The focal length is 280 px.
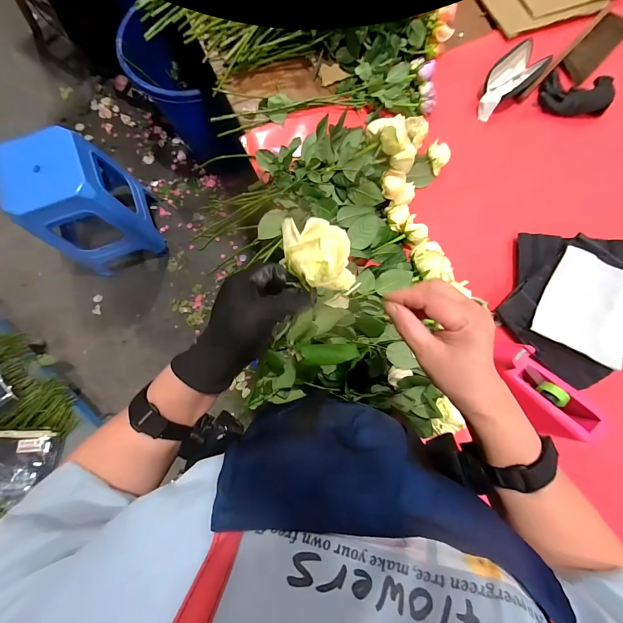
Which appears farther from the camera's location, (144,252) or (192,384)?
(144,252)

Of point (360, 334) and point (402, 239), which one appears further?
point (402, 239)

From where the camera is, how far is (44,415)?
43.00 inches

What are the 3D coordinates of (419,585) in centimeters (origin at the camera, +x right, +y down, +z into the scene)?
(6.2, 15.9, 16.4)

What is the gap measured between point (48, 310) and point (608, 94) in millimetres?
2184

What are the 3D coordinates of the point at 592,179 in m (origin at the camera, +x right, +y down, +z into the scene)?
(0.720, -0.339, 0.728)

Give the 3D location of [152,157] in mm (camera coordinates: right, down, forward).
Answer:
(-881, -852, 1570)

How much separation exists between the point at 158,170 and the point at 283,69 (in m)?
1.14

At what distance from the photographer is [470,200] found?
2.358 ft

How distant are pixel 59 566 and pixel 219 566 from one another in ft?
0.29

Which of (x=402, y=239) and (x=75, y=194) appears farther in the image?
(x=75, y=194)

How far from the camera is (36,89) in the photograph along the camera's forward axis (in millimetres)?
1596

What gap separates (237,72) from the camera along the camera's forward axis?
716 millimetres

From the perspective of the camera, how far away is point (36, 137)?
96.4 cm

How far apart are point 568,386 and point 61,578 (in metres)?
0.69

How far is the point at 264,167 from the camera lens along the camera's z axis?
61.0 cm

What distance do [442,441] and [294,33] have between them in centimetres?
88.6

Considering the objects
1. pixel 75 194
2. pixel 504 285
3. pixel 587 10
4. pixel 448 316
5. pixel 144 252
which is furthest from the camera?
pixel 144 252

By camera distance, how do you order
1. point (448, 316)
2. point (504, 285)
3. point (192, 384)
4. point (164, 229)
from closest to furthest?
point (448, 316) → point (192, 384) → point (504, 285) → point (164, 229)

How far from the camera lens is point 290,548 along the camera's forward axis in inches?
6.40

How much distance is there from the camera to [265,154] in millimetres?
590

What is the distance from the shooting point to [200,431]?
287 millimetres

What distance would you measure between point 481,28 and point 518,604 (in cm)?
130.7
